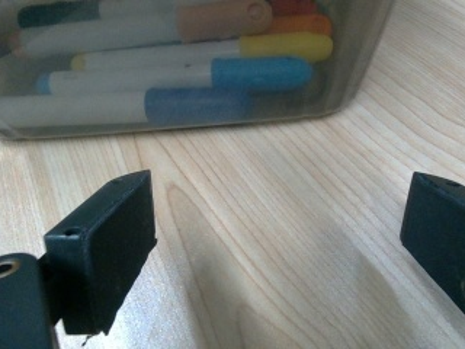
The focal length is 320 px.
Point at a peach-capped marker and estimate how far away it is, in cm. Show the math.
Location: (220, 19)
Endpoints: (10, 43), (270, 14)
Size in the image = √((270 − 10)² + (43 − 14)²) = 262 px
Actual size ≈ 10.3 cm
Distance = focal length × actual size ÷ size in the image = 320 × 10.3 ÷ 262 = 12.6 cm
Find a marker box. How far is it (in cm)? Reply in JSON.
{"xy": [74, 67], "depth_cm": 13.3}
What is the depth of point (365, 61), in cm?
13.5
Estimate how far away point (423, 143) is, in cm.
14.3
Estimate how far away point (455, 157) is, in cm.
13.7
